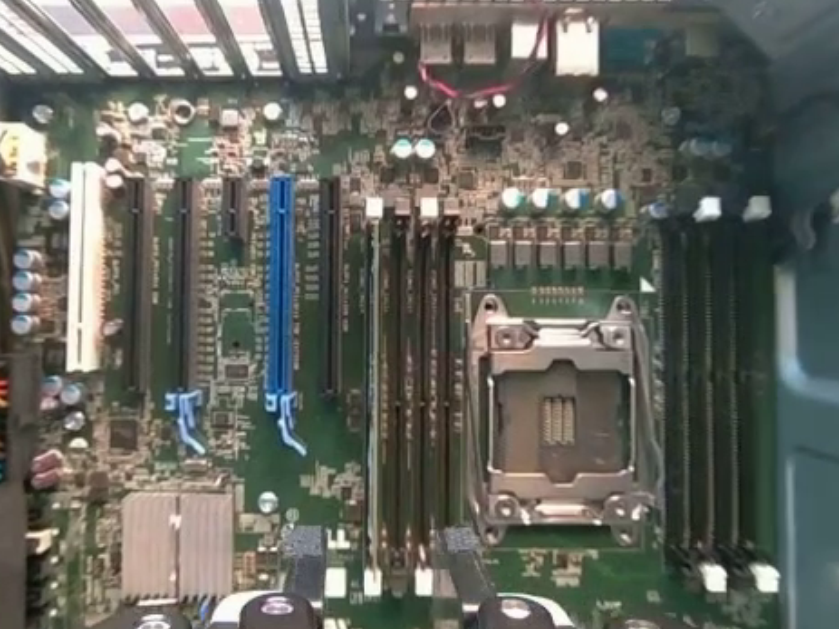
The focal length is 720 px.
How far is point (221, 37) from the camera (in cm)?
26.0
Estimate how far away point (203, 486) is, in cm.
29.9
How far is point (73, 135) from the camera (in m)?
0.309
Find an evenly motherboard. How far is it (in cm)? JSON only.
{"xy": [376, 310], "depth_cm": 29.8}
